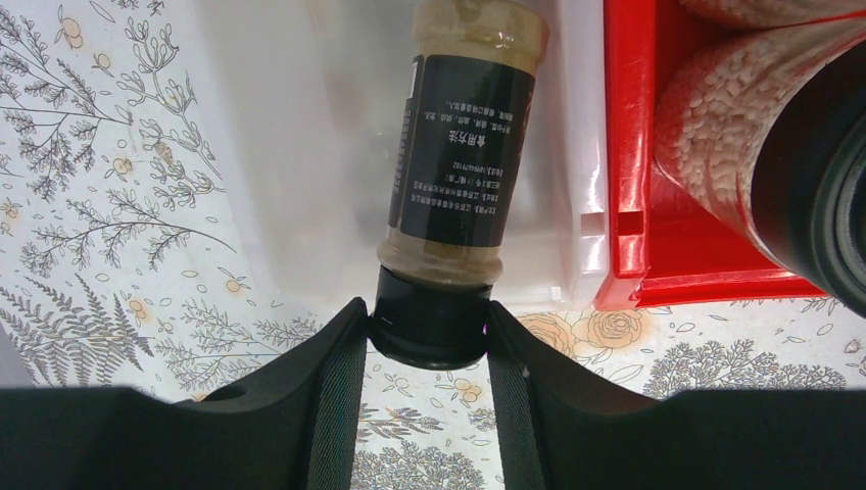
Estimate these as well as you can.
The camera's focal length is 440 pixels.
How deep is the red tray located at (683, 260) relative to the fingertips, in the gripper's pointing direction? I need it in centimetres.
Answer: Roughly 2.4 centimetres ahead of the tips.
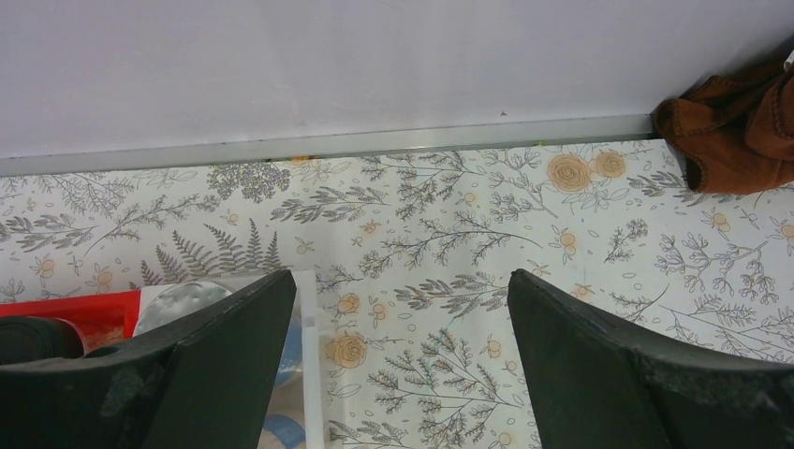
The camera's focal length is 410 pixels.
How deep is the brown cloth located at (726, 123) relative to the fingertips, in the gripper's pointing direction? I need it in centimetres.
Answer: Roughly 22.3 centimetres ahead of the tips.
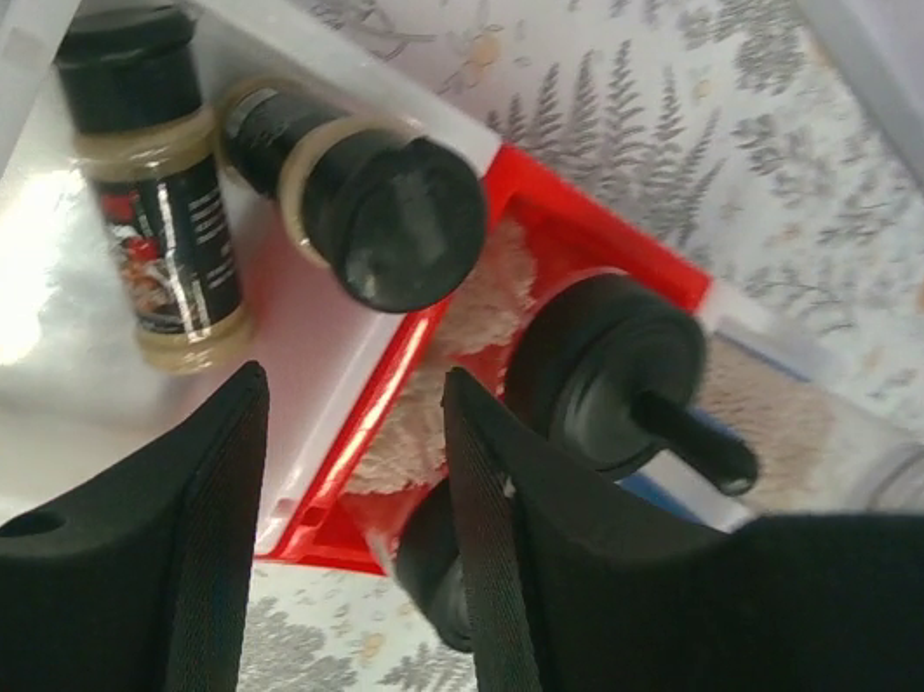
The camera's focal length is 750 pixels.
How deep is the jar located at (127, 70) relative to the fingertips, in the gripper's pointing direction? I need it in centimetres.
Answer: Roughly 8.1 centimetres ahead of the tips.
